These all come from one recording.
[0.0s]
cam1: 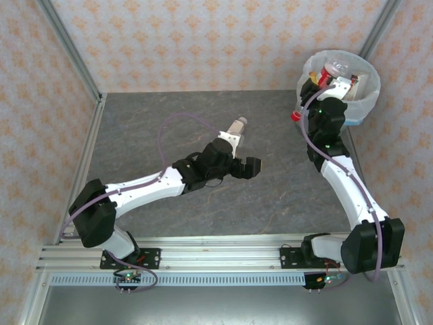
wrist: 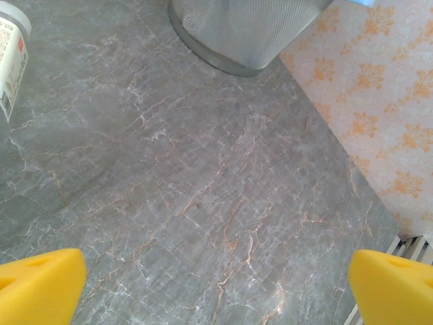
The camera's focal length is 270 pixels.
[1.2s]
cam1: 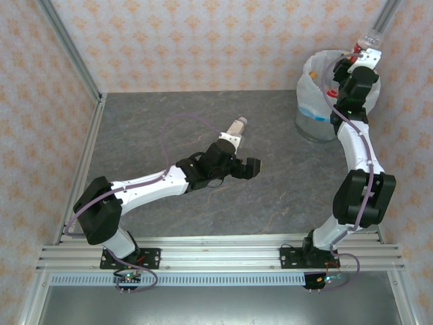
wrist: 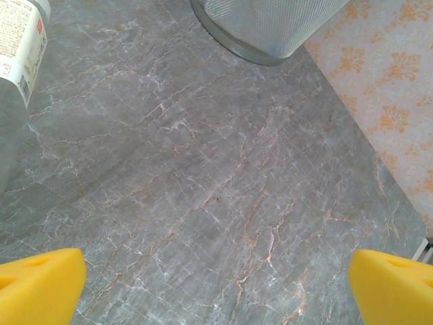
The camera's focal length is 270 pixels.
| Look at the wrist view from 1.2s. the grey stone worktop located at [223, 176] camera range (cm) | 32.2 |
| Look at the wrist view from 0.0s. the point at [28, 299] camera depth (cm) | 6.9 |
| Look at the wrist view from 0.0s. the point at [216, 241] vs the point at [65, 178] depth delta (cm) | 4.7 |
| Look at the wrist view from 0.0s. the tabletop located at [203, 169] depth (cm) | 34.6 |
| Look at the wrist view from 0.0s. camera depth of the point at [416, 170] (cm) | 49.3 |
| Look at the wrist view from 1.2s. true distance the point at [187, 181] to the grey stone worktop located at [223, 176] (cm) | 4.8 |
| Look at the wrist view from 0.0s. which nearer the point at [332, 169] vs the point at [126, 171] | point at [126, 171] |
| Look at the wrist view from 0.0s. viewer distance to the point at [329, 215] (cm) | 42.1 |
